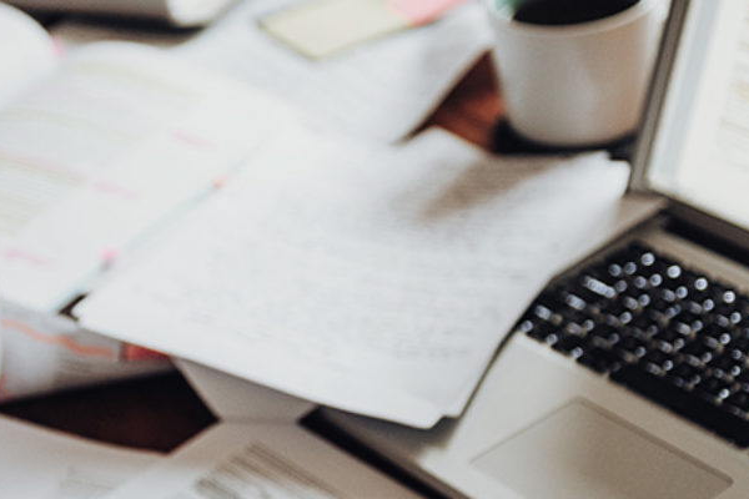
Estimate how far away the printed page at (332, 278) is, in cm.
71.5
